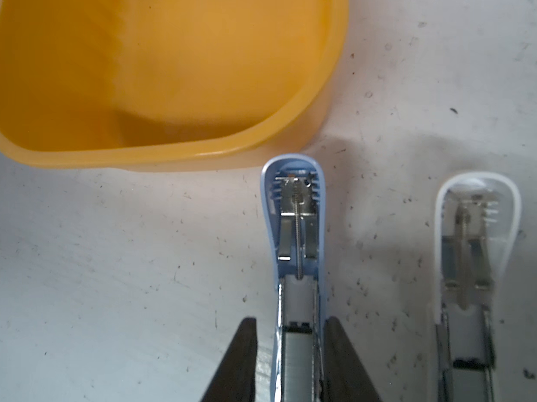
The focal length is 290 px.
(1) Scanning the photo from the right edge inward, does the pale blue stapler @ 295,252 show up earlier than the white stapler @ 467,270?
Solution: no
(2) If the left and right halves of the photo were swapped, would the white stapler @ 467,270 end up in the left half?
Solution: yes
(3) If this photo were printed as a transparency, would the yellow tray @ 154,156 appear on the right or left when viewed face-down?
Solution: right
